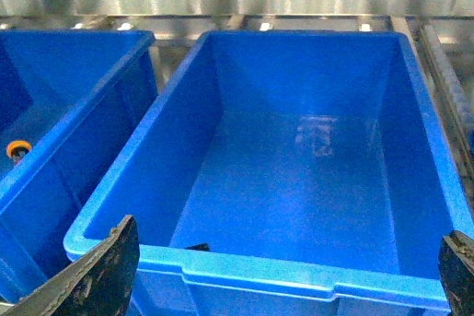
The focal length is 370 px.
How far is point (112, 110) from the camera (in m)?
0.551
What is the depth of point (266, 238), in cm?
52.3
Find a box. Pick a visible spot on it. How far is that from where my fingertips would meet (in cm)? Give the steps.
Where the fingertips would meet: at (286, 240), depth ≈ 10.0 cm
Box: at (268, 269), depth ≈ 28.8 cm
Ahead = object depth - fingertip depth = 28.8 - 10.0 = 18.8 cm
Right of the fingertips ≈ 0.0 cm
Down from the fingertips ≈ 6.5 cm
Distance = sqrt(ahead^2 + right^2 + down^2) = sqrt(18.8^2 + 0.0^2 + 6.5^2) = 19.9 cm
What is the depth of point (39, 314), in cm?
6.6
